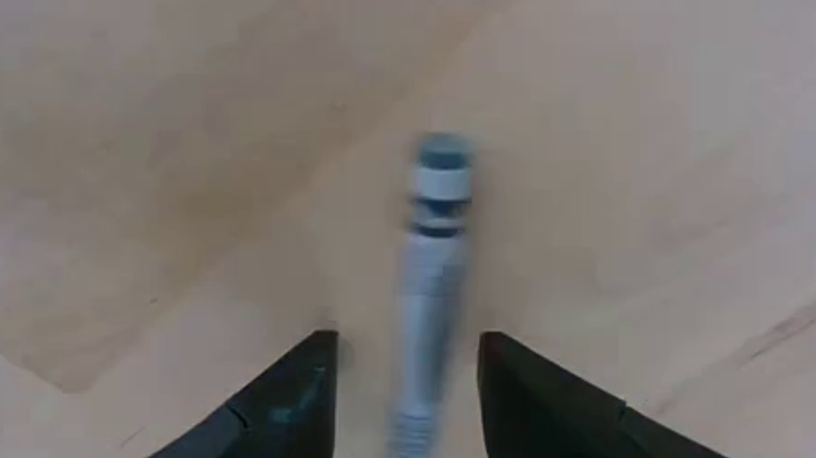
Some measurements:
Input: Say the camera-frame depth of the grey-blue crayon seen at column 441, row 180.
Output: 9.0 centimeters.
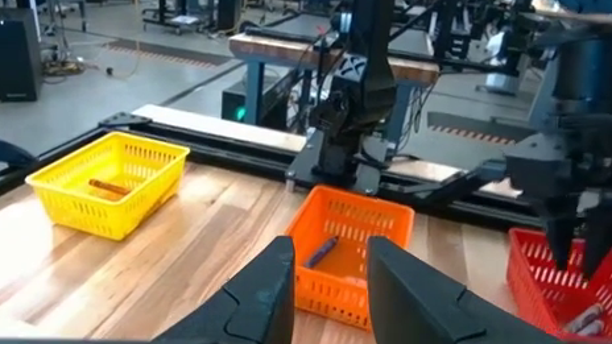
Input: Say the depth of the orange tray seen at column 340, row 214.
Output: 48.7 centimeters.
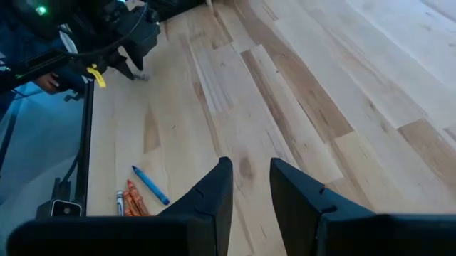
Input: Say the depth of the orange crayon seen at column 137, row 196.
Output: 33.3 centimeters.
